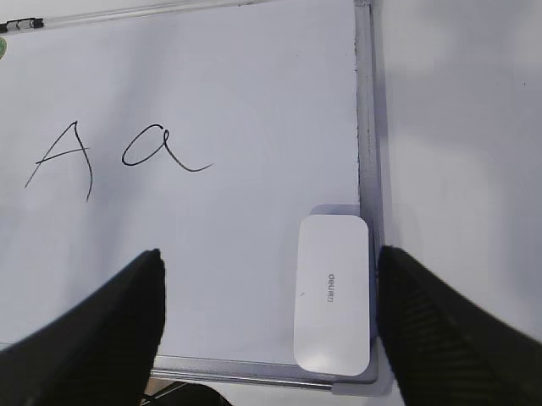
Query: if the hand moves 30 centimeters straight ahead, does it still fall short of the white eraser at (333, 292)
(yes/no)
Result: no
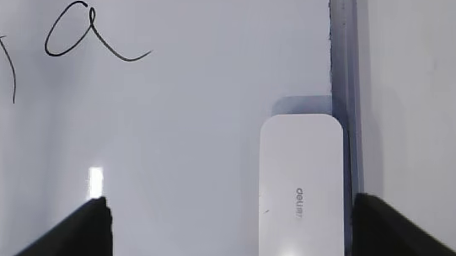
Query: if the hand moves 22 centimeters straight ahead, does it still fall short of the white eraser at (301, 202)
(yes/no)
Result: no
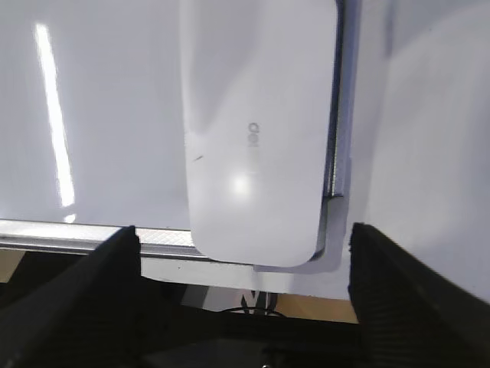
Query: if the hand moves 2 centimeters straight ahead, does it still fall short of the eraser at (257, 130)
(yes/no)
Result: yes
